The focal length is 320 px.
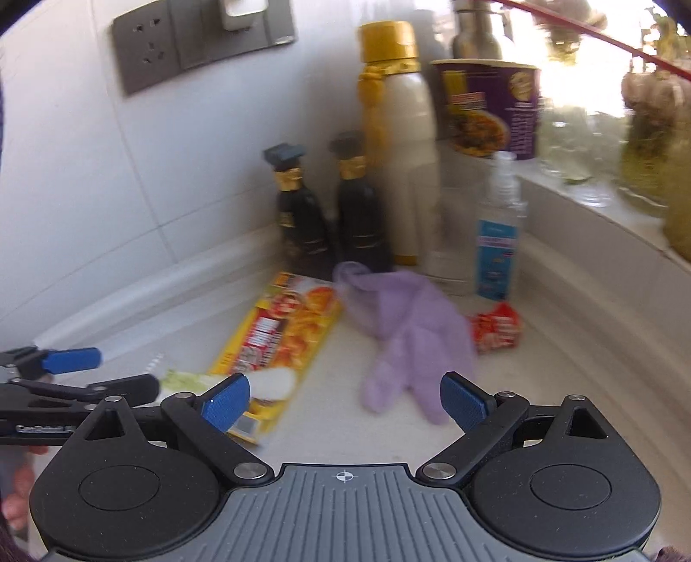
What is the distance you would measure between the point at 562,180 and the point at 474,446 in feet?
0.879

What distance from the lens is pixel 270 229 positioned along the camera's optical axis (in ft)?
1.163

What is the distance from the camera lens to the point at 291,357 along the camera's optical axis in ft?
0.834

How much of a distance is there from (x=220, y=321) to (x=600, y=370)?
0.380 meters

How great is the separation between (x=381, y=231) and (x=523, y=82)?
0.214 m

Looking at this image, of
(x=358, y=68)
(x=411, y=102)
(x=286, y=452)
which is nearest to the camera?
(x=286, y=452)

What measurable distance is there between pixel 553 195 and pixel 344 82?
24.2cm

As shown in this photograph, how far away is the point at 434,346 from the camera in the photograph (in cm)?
24.1

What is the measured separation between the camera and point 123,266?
0.303m

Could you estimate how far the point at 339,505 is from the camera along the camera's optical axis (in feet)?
0.159

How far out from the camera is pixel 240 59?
0.241 m

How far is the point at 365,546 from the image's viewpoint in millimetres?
39

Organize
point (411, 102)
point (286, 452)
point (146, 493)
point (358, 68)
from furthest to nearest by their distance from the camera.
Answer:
point (358, 68) > point (411, 102) > point (286, 452) > point (146, 493)

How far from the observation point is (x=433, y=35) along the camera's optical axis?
0.299 meters

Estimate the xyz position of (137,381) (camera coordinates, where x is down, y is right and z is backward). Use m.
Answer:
(0.055, -0.137, -0.173)

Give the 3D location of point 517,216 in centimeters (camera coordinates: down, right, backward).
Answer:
(-6.4, 13.6, -22.7)

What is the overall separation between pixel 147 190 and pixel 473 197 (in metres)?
0.339

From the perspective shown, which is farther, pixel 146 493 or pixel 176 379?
pixel 176 379

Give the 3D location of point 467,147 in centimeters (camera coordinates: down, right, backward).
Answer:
(-16.1, 12.9, -30.2)

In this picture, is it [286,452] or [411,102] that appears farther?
[411,102]

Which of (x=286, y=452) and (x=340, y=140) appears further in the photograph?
(x=340, y=140)

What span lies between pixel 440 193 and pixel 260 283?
227 millimetres

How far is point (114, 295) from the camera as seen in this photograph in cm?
31.2
